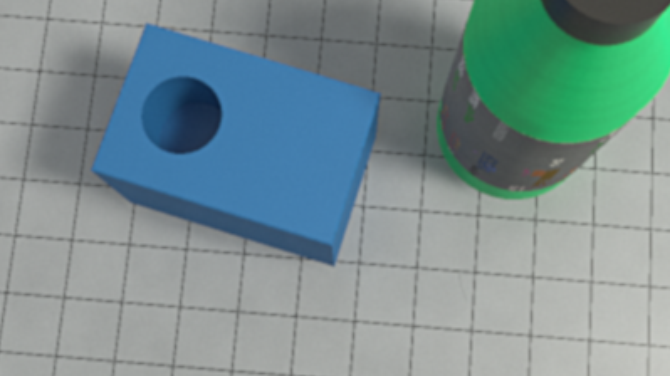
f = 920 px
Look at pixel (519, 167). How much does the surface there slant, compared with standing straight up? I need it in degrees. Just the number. 0
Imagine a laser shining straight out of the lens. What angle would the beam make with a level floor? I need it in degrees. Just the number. 78
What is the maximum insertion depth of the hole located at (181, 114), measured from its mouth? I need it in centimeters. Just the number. 3
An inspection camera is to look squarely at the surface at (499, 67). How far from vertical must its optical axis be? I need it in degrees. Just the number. 62
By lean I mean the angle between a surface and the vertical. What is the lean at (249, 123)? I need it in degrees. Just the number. 90
